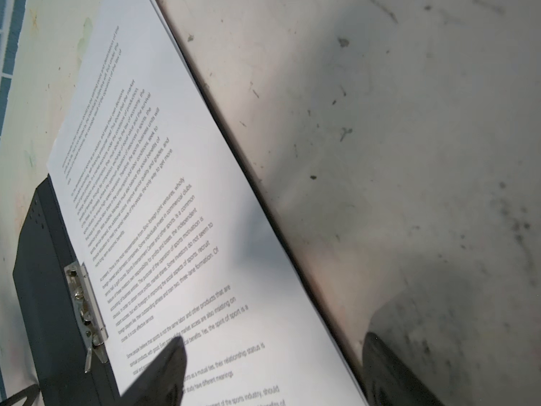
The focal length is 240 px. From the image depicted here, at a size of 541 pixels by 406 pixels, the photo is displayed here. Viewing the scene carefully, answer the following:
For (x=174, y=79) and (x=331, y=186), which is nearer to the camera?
(x=331, y=186)

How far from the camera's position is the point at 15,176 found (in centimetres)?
35.1

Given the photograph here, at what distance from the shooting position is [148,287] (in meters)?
0.172

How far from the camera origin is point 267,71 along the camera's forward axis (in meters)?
0.112

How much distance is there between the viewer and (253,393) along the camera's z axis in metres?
0.125

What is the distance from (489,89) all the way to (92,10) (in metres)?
0.267

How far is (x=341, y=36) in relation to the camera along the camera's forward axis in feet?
0.309

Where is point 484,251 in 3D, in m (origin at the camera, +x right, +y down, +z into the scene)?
(0.066, 0.014, 0.075)

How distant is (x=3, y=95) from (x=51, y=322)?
0.330 meters

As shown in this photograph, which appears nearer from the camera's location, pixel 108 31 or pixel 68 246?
pixel 108 31

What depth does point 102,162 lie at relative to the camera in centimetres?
19.9

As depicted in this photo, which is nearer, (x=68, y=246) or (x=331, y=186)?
(x=331, y=186)

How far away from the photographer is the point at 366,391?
8.8 cm

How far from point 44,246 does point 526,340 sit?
41.2cm

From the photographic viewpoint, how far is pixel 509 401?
0.239 feet

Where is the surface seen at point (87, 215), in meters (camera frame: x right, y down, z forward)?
(-0.168, 0.011, 0.220)

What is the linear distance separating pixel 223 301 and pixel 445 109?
127mm
